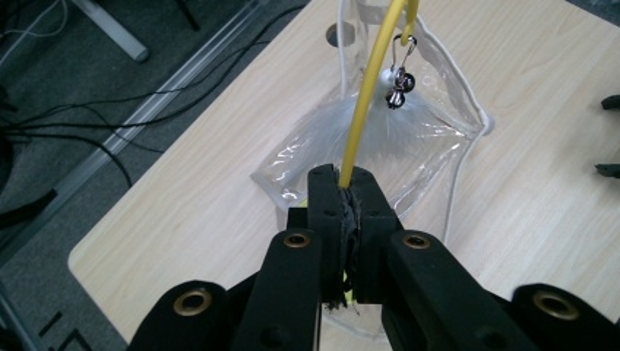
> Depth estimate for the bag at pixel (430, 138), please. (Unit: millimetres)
457 millimetres
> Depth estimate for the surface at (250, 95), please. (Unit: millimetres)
507 millimetres
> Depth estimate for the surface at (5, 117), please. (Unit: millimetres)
1312 millimetres
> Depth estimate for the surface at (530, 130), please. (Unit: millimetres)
444 millimetres
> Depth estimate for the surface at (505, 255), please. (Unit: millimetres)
408 millimetres
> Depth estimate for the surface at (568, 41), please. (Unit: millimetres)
472 millimetres
